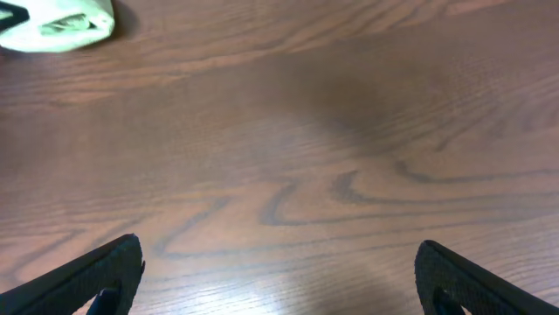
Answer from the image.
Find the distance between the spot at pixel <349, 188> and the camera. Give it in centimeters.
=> 34.0 centimeters.
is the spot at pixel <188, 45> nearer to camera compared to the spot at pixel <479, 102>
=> No.
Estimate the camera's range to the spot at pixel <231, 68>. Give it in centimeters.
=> 39.1 centimeters.
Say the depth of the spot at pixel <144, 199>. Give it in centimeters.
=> 35.9 centimeters.
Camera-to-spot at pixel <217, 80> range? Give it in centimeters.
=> 38.9 centimeters.
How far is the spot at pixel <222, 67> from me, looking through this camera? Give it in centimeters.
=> 39.3 centimeters.
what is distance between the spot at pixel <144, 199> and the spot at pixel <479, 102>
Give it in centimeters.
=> 43.8 centimeters.
